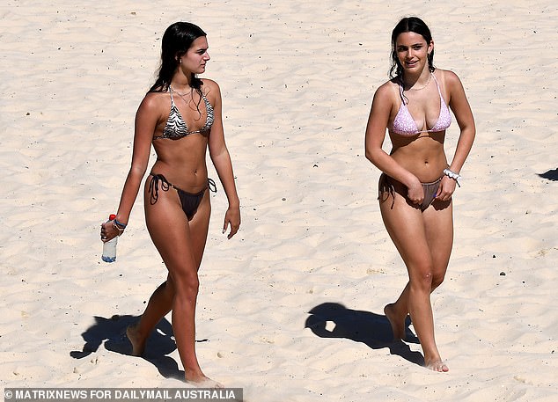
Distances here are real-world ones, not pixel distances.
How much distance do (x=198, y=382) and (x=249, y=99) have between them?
34.5ft

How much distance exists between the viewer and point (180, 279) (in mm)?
11391

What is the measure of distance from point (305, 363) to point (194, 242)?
3.88ft

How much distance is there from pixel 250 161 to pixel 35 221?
3.04 m

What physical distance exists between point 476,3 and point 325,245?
36.7 ft

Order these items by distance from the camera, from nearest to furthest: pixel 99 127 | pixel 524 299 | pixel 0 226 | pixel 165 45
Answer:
1. pixel 165 45
2. pixel 524 299
3. pixel 0 226
4. pixel 99 127

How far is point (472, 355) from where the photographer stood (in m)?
12.5

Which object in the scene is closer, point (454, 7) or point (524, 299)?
point (524, 299)

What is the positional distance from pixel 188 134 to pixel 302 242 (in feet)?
15.4

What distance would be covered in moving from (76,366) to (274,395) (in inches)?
57.1

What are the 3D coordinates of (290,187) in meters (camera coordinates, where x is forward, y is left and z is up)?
(18.06, -0.10, 0.11)

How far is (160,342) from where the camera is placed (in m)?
13.3

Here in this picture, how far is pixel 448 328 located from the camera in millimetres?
13305

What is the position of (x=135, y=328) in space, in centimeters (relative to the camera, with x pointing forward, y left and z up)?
(1263, 83, -74)

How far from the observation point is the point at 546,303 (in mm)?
13773

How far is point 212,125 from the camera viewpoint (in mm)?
11719

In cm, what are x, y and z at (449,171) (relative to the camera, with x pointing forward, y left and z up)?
(1222, -95, 17)

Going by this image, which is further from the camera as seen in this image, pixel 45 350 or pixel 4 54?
pixel 4 54

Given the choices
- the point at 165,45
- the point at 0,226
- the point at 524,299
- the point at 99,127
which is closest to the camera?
the point at 165,45

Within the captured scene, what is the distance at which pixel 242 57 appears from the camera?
2381cm

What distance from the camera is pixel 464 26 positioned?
25156 millimetres

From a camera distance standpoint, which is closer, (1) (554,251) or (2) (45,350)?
(2) (45,350)

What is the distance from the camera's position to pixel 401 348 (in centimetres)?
1292
